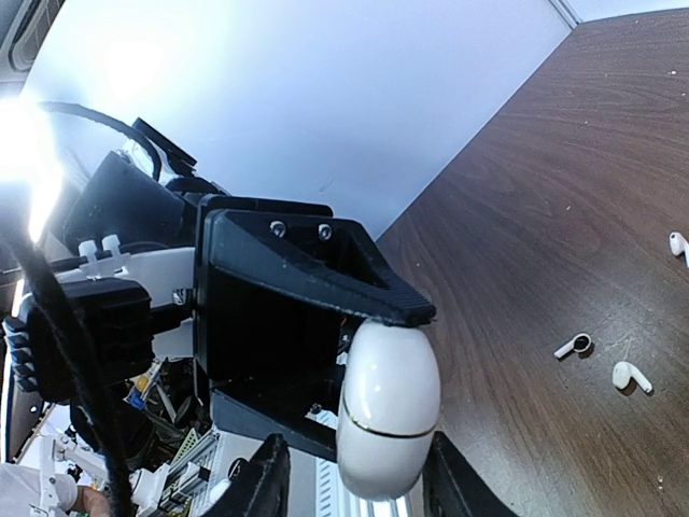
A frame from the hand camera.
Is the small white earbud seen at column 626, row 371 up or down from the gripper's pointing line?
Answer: down
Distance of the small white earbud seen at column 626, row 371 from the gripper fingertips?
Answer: about 20.6 centimeters
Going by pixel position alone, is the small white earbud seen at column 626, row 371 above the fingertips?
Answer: yes
